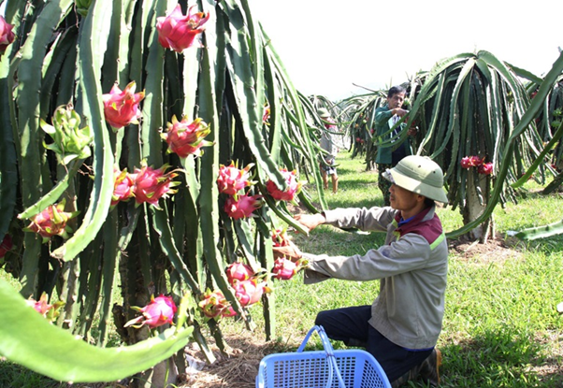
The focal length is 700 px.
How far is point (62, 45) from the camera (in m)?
2.333
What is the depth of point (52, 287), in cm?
236.6
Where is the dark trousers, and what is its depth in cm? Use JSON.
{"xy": [369, 339], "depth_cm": 314.8}
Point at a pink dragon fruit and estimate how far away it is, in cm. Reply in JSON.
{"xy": [154, 312], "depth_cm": 223.4}
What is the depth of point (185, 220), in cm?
236.0
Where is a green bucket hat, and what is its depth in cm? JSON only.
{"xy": [419, 177], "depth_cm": 300.4}
